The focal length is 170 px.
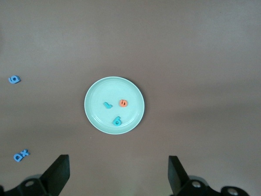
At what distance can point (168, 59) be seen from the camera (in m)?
0.537

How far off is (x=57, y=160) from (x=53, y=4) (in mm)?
536

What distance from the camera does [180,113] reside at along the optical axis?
0.576 meters

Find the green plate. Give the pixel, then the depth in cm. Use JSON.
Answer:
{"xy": [95, 110], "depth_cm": 57.9}

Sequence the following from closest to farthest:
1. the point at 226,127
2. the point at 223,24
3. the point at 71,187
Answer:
1. the point at 223,24
2. the point at 226,127
3. the point at 71,187

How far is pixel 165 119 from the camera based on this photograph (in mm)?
584

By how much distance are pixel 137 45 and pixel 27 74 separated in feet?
1.248

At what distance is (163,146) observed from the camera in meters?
0.609

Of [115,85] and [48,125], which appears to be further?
[48,125]

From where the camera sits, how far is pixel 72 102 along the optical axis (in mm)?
585

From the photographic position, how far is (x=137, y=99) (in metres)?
0.559

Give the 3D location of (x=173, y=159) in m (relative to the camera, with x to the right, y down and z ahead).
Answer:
(0.035, 0.050, 0.136)

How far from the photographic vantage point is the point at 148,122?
59.0cm

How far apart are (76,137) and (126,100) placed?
0.232 metres

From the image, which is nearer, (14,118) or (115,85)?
(115,85)

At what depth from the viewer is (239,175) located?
2.041 feet

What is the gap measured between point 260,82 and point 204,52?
0.211 metres

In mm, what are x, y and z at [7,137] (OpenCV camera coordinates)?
(-464, 150, 630)
